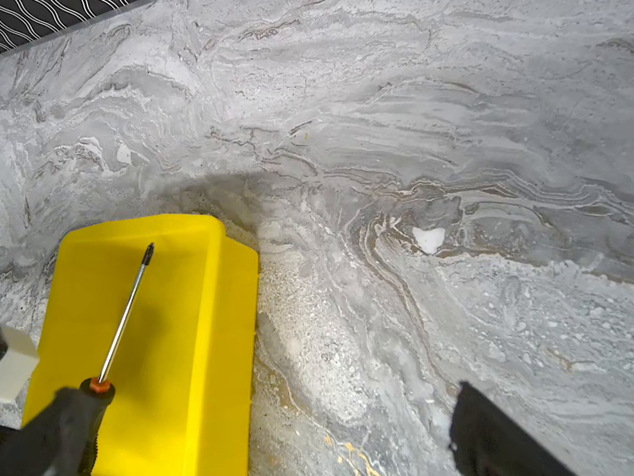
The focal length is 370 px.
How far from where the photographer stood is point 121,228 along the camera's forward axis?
29.6 cm

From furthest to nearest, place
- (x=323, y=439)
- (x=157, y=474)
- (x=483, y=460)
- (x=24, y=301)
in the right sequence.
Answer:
(x=24, y=301) > (x=157, y=474) > (x=323, y=439) > (x=483, y=460)

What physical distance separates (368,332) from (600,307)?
0.134 metres

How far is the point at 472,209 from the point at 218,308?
186 millimetres

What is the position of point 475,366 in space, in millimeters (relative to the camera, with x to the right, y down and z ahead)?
(96, 73, 253)

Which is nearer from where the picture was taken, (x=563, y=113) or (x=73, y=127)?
(x=563, y=113)

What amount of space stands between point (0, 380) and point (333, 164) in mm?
264

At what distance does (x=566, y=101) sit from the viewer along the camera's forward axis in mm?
262

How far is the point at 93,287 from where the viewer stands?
33.8 cm

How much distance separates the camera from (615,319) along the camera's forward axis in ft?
0.769

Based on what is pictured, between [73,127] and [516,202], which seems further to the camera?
[73,127]

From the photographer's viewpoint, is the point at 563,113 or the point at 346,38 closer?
the point at 563,113

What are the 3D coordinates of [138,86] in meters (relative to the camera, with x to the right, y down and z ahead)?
(-0.232, -0.184, 0.438)

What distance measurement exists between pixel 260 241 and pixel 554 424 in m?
0.223

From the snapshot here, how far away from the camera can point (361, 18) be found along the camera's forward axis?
33.5 centimetres

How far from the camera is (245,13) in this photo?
39.3 centimetres

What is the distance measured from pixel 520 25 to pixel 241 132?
244 millimetres

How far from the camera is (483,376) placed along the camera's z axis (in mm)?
251

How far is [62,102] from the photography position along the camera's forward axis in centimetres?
49.8

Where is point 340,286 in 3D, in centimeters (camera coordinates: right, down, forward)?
(1.5, 3.3, 29.3)

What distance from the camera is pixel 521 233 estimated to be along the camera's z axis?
25.8cm

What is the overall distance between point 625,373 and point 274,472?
22.3cm

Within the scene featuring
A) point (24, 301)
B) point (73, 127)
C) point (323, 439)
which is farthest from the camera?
point (73, 127)
